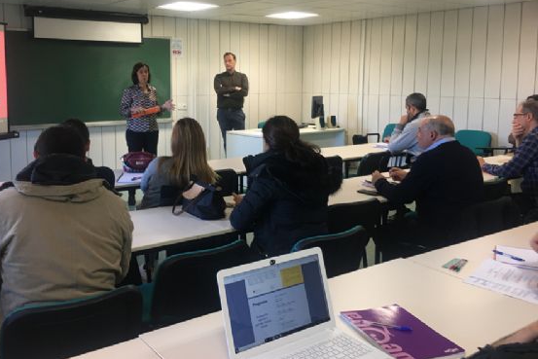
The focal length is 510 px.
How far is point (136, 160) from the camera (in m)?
4.238
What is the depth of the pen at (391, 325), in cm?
155.7
